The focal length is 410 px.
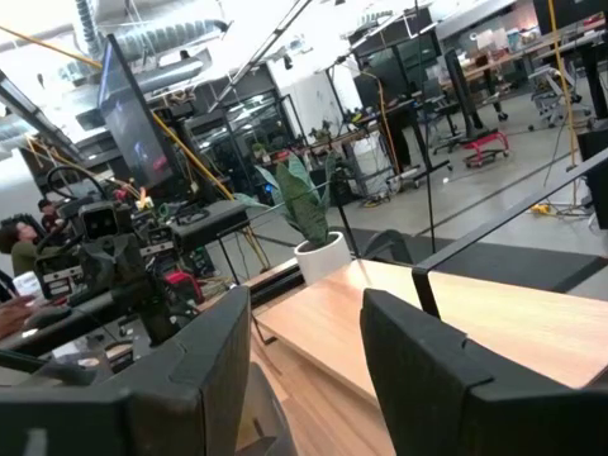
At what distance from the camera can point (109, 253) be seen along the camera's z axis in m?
0.545

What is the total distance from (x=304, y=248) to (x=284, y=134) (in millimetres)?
3923

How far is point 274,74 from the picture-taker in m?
4.476

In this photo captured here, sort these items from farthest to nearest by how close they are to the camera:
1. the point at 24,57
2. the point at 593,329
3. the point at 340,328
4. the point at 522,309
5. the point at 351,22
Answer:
1. the point at 351,22
2. the point at 24,57
3. the point at 340,328
4. the point at 522,309
5. the point at 593,329

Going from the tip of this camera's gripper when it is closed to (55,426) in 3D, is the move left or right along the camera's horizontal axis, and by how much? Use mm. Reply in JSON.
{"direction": "left", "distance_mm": 24}

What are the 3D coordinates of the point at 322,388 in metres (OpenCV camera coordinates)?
(0.020, 0.179, 0.459)

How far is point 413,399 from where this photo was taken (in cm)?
7.7

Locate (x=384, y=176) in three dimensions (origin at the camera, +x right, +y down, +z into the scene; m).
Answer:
(0.751, -0.486, 3.950)

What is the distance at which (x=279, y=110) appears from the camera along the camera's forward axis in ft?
14.714

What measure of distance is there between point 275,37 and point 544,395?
186.90 inches

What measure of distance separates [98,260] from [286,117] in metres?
4.162

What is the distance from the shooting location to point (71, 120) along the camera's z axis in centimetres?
403.8

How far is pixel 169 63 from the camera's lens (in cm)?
441.9

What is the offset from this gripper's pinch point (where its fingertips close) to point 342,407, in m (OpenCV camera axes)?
(0.036, 0.162, 0.307)

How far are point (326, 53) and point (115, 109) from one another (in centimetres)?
366.6

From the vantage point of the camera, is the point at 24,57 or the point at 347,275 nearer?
the point at 347,275

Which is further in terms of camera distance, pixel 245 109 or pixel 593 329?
pixel 245 109

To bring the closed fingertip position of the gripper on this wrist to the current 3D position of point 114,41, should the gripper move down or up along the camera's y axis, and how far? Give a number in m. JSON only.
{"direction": "up", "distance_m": 0.460}

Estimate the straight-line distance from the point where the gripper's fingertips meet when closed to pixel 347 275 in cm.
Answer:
56.2

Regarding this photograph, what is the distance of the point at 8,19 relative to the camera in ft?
10.134

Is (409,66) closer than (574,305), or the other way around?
(574,305)

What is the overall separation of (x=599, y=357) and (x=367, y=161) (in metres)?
3.670

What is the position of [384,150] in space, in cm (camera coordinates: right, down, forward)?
(75.3, -74.0, 395.8)

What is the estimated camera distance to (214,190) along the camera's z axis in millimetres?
1425

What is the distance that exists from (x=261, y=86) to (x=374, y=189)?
1.717 meters

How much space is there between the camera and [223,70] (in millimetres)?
4484

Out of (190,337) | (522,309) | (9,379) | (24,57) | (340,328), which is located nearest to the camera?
(190,337)
